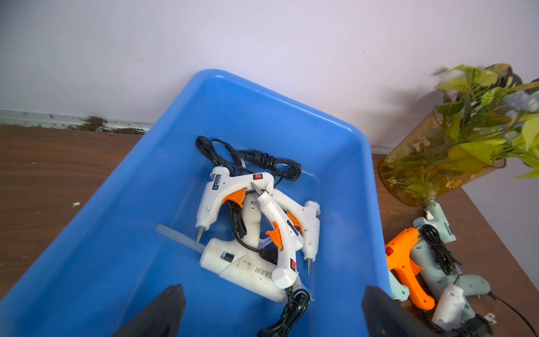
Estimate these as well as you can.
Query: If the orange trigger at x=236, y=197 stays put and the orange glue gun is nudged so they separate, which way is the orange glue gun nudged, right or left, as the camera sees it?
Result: right
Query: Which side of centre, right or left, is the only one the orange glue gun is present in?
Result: right
